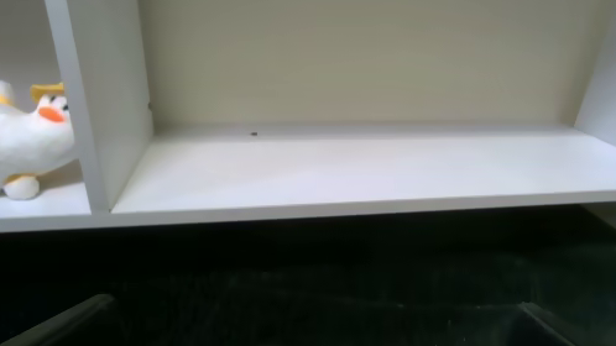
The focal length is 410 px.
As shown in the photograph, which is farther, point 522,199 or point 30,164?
point 522,199

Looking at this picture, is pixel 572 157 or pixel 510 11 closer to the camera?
pixel 572 157

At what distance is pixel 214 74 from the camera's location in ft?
1.512

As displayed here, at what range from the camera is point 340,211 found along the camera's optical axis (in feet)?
1.061

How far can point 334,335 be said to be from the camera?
0.311 m

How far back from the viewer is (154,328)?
31.4 cm

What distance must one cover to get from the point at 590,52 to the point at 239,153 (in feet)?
1.504

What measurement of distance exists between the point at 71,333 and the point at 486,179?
0.360 meters

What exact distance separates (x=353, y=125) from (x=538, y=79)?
0.822ft

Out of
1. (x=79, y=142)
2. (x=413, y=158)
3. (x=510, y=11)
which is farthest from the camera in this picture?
(x=510, y=11)

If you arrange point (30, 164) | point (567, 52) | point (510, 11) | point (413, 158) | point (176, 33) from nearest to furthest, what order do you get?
point (30, 164) → point (413, 158) → point (176, 33) → point (510, 11) → point (567, 52)

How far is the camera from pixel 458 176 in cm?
37.5

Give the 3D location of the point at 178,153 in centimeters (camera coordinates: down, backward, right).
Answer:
(-1.9, -40.2, -12.7)

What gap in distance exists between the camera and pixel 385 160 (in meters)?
0.404

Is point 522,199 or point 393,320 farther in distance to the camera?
point 522,199

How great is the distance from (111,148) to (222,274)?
0.479 ft

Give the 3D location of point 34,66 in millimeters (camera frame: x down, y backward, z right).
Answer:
(-112, -428, -287)

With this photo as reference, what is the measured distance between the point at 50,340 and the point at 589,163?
1.595ft

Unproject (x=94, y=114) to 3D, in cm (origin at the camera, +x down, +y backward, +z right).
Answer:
(-4.0, -27.8, -14.5)

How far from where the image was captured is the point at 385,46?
0.472 m

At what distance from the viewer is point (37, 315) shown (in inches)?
12.66

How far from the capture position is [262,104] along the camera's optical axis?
484mm

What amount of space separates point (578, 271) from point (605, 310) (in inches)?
2.08
